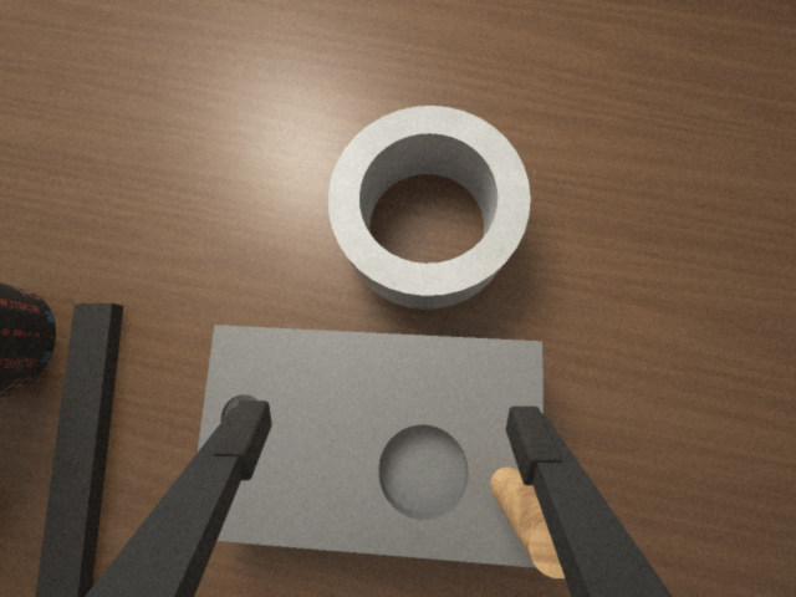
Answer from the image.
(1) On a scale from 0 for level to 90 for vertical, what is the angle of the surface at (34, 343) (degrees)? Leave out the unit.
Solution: 87
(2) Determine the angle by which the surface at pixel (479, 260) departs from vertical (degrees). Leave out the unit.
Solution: 90
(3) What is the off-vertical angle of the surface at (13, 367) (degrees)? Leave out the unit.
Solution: 3
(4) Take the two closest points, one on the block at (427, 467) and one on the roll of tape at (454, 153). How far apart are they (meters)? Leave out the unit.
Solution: 0.021
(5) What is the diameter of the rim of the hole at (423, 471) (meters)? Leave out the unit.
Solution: 0.044
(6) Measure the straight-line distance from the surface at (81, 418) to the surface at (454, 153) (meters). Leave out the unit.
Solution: 0.279
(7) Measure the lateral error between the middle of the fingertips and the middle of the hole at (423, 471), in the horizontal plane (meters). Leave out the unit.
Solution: 0.037
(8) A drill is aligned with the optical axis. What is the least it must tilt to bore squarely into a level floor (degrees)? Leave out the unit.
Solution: 11
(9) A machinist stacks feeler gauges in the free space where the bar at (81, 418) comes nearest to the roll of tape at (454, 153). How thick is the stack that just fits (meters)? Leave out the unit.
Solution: 0.154
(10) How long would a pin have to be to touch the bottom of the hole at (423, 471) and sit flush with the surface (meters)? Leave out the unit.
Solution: 0.011
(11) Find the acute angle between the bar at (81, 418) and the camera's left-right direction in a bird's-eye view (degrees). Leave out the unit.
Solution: 89
